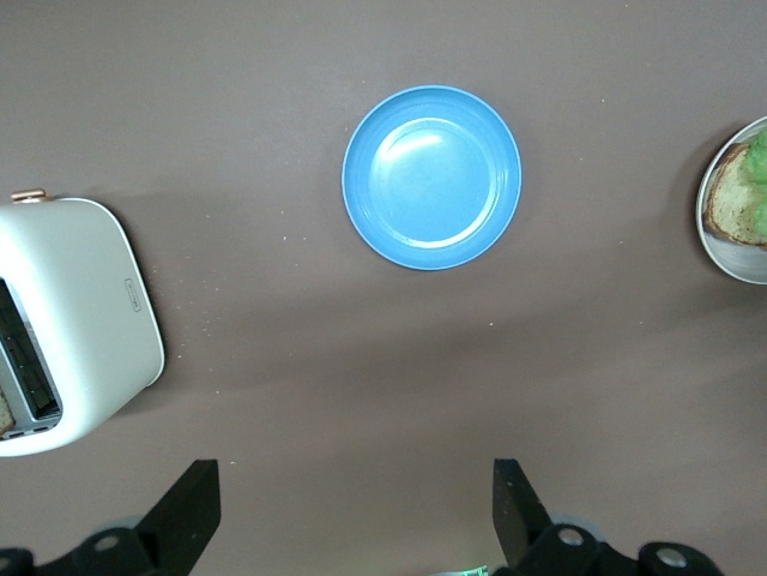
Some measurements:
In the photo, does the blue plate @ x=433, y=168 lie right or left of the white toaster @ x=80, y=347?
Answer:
right
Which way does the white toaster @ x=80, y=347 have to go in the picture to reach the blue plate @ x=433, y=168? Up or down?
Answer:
up
